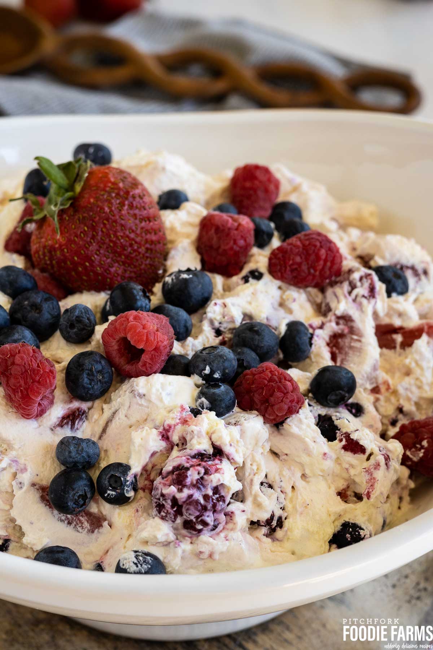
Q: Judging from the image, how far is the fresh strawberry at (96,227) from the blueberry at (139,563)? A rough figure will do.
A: 12 cm
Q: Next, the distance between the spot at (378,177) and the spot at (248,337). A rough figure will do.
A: 15 cm
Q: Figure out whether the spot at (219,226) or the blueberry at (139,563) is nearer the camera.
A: the blueberry at (139,563)
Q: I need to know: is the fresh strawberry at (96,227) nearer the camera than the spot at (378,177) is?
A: yes
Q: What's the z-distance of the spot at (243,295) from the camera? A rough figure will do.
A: 33 cm
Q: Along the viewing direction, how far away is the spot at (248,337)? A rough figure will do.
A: 31 cm
